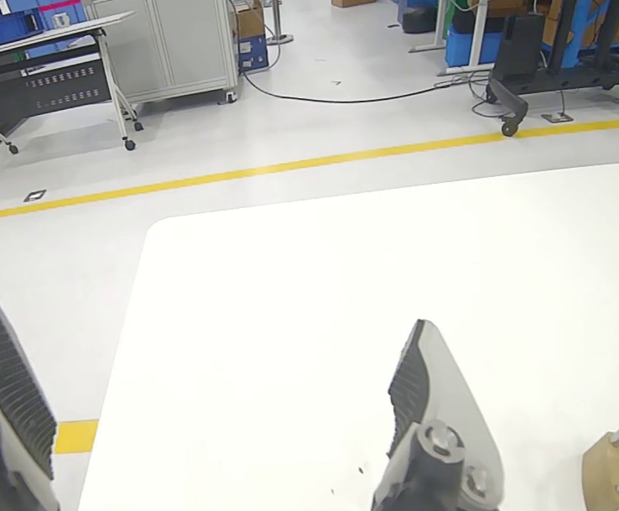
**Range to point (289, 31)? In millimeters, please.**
From the viewpoint of this photo, point (289, 31) is 4795 millimeters away.

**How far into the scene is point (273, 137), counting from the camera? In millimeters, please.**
In this image, the depth of point (273, 137) is roughly 2528 millimeters.

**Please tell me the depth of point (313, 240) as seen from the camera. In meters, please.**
Looking through the camera, point (313, 240) is about 0.475 meters away.

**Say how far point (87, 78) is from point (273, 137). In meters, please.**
The actual distance between point (87, 78) and point (273, 137) is close to 1.241 meters.

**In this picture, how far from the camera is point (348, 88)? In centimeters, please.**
The z-distance from the camera to point (348, 88) is 310.0 centimeters.

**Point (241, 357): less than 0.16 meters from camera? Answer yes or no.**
no

